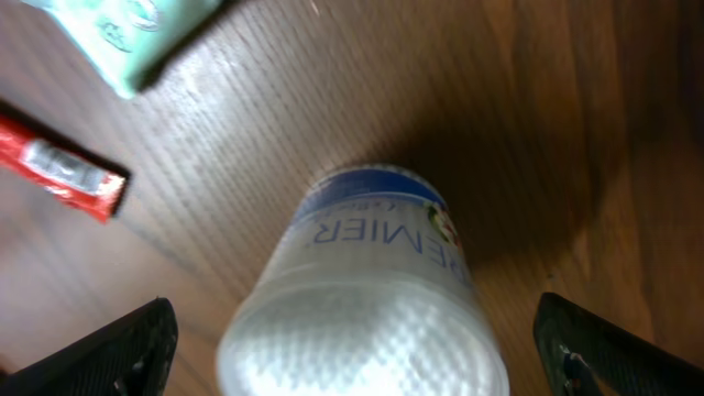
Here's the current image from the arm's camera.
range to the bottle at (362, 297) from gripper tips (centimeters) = 1.9
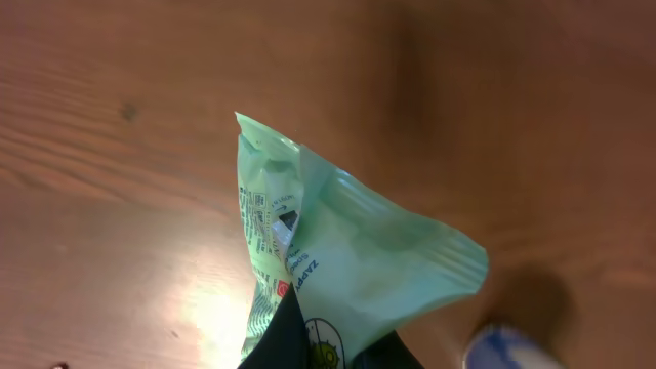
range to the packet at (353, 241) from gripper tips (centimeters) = 2.6
